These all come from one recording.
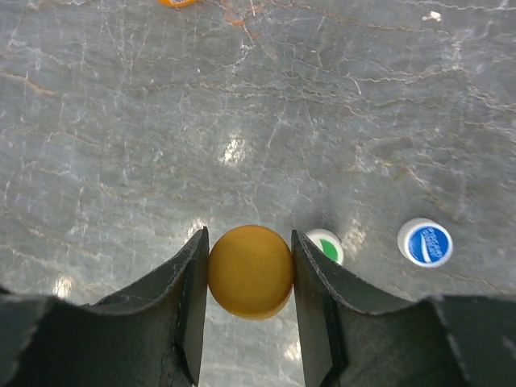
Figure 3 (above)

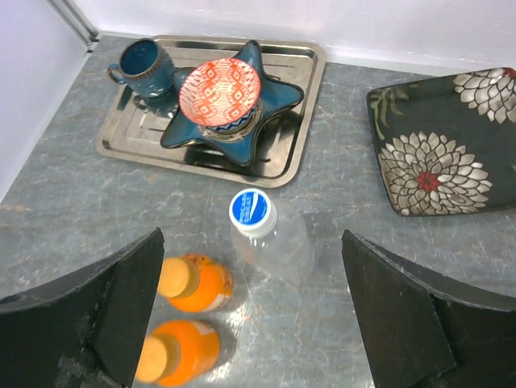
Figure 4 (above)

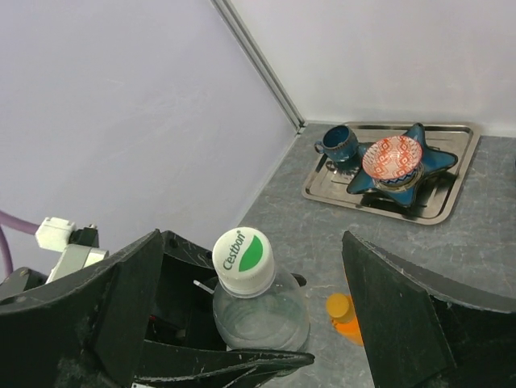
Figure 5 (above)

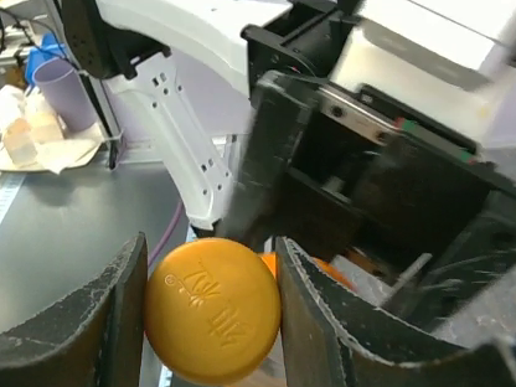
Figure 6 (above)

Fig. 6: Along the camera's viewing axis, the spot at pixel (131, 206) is 31 in out.
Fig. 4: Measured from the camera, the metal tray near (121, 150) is 21 in away.
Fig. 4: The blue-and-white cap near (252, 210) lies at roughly 8 in from the camera.
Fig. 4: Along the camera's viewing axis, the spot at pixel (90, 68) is 24 in out.
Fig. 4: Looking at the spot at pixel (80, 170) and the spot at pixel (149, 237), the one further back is the spot at pixel (80, 170).
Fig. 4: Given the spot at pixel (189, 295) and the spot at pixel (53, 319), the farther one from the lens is the spot at pixel (189, 295).
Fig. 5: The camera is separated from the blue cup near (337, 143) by 32 in.
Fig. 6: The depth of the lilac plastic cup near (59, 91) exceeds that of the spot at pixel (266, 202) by 26 in.
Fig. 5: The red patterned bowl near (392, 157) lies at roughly 27 in from the camera.
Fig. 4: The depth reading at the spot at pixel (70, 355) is 3 in.
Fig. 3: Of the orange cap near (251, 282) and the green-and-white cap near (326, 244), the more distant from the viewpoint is the green-and-white cap.
